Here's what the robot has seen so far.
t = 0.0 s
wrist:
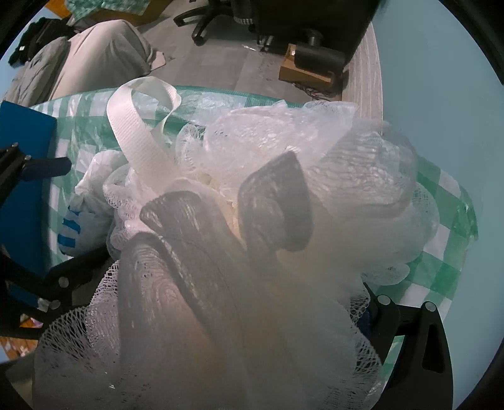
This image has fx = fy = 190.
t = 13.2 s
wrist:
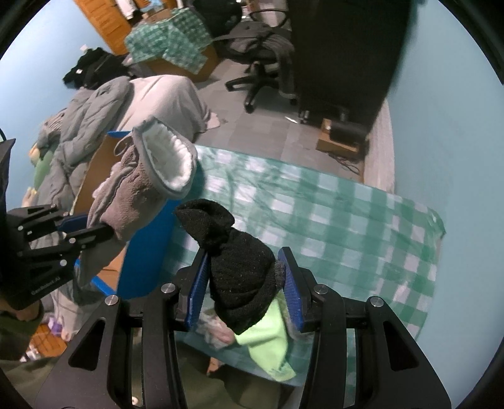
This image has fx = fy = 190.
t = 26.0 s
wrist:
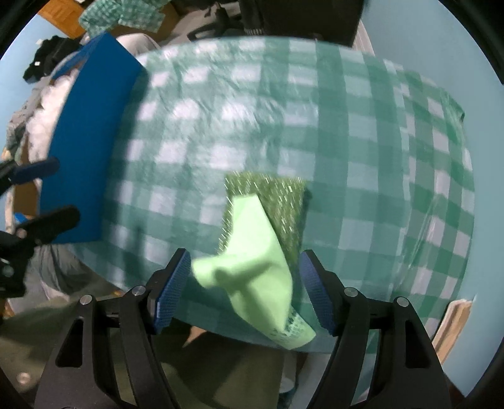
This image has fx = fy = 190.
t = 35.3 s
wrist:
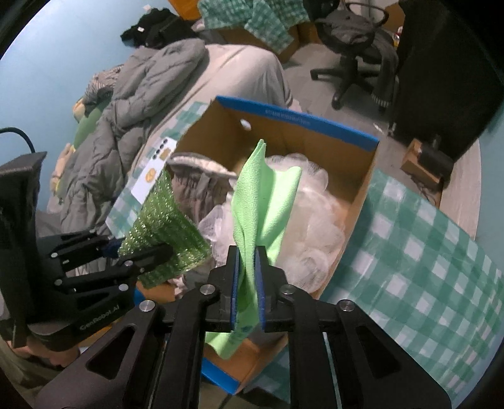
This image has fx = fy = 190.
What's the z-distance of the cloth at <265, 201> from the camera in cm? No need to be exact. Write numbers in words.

Fourteen centimetres

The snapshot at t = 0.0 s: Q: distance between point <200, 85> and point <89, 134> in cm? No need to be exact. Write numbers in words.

Eighty-eight centimetres

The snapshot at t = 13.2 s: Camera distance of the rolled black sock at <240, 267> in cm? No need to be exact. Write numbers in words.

Ten centimetres

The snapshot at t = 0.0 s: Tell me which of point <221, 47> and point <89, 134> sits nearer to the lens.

Point <89, 134>

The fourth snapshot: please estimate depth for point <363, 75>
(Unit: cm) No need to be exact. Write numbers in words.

Ninety-six centimetres

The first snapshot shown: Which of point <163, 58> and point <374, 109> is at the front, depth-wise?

Point <374, 109>

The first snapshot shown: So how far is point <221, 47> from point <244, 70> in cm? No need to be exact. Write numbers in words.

Twenty-four centimetres

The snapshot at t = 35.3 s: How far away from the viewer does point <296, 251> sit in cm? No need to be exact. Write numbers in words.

Sixteen centimetres

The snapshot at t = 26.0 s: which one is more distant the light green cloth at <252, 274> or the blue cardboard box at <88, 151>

The blue cardboard box

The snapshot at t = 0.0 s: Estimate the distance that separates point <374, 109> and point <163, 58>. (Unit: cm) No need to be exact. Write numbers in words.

One hundred fifteen centimetres

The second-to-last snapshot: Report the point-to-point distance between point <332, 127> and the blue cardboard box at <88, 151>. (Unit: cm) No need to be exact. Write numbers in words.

Thirty centimetres

